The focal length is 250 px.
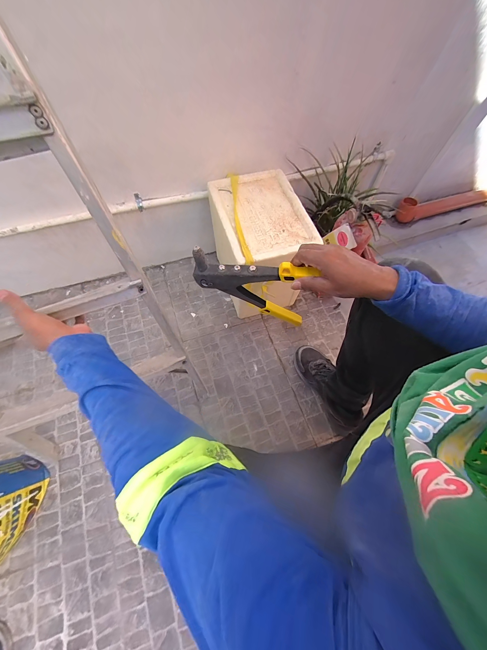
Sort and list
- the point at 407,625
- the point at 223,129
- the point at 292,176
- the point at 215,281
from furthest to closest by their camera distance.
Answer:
the point at 292,176 > the point at 223,129 > the point at 215,281 > the point at 407,625

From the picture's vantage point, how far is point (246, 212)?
26.69 inches

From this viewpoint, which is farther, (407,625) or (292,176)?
(292,176)

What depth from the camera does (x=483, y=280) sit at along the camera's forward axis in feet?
3.786

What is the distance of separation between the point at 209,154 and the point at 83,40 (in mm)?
320

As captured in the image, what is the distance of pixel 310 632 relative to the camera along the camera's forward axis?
119mm

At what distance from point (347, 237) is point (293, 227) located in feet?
0.497

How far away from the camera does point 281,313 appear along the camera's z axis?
0.512 m

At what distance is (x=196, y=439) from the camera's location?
269mm

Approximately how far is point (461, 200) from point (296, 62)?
115.0 cm

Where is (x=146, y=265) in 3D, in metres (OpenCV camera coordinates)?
(-0.395, -0.241, 1.003)

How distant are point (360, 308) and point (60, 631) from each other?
1.001 m

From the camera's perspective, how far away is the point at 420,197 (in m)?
1.131

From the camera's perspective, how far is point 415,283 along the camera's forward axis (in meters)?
0.340

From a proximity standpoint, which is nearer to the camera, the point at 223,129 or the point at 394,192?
the point at 223,129

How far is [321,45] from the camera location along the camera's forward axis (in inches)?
19.84

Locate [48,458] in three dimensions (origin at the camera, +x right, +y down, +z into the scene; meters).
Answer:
(-0.535, 0.365, 0.677)

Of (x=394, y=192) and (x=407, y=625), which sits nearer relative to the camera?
(x=407, y=625)

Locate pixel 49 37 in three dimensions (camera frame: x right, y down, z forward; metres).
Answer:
(-0.350, -0.520, 0.446)

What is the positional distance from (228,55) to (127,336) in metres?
0.795

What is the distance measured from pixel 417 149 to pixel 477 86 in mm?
193

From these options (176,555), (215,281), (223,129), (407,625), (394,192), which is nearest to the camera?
(407,625)

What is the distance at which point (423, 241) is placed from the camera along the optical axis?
1188 mm
